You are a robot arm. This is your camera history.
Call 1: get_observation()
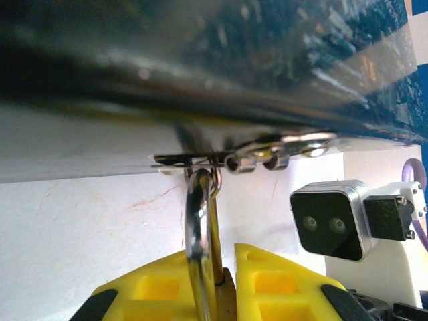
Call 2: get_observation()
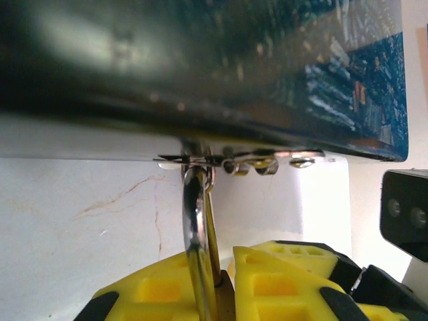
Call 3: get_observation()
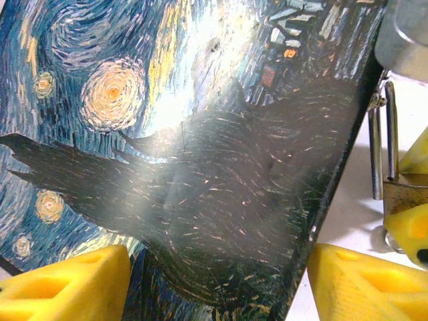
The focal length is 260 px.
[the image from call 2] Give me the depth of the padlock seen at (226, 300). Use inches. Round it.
Around 3 in

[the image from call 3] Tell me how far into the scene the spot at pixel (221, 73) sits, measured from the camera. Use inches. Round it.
Around 3 in

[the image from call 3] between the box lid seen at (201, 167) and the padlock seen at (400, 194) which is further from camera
The padlock

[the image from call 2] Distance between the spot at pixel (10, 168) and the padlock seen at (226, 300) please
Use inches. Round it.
Around 3 in

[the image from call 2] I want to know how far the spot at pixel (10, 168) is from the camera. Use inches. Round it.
Around 3 in

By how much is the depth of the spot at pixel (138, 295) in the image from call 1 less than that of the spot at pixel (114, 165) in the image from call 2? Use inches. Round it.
2 in

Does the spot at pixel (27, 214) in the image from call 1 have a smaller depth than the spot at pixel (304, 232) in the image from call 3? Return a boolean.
False

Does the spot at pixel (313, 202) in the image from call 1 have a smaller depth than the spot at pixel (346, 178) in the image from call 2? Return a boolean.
True

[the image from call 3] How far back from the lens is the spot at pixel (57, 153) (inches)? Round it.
Around 4 in

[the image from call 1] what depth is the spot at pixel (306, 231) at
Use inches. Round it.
Around 7 in

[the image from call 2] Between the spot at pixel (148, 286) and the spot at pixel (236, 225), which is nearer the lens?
The spot at pixel (148, 286)

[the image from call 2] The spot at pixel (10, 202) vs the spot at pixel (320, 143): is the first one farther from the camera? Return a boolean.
True

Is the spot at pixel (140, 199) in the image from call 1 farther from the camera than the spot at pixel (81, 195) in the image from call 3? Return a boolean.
True

